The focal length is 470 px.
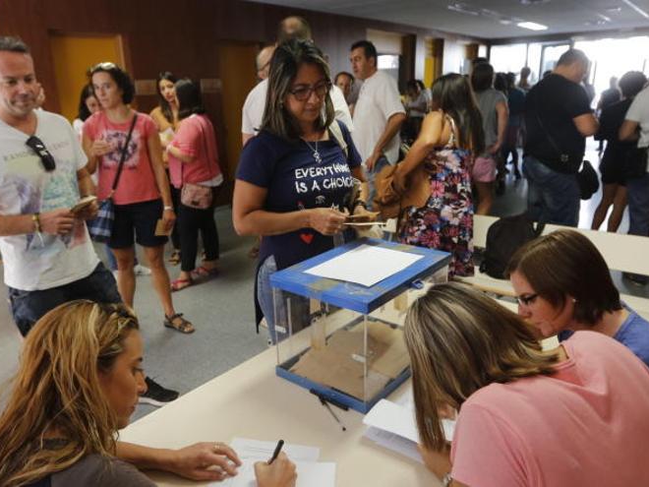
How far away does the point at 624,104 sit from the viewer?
375 cm

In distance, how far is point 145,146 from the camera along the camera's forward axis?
2.66 m

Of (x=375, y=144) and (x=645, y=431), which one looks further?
(x=375, y=144)

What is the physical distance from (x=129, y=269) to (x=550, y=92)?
114 inches

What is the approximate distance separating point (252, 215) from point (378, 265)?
1.47ft

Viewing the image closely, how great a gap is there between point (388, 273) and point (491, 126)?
4145 millimetres

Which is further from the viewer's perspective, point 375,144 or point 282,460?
point 375,144

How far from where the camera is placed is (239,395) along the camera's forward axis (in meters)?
1.23

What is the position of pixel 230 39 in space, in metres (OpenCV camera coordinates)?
(-1.23, -2.66, 6.13)

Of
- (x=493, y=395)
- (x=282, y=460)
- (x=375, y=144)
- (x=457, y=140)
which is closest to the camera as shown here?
(x=493, y=395)

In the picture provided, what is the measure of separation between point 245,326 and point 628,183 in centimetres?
299

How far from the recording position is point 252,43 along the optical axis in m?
6.50

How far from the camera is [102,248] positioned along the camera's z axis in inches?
190

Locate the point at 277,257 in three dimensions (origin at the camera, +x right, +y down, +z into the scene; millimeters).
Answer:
(-159, 46, 1589)

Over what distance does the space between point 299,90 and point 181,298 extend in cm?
248

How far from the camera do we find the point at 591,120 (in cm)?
306

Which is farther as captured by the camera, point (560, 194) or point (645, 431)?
point (560, 194)

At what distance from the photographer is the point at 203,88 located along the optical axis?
5778 millimetres

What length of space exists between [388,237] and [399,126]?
0.99 meters

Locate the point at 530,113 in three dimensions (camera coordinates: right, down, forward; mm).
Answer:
(1441, -910, 3338)

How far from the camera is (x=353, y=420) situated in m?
1.14

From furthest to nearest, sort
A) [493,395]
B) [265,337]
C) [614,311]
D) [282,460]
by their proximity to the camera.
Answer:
[265,337], [614,311], [282,460], [493,395]

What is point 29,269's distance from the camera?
166cm
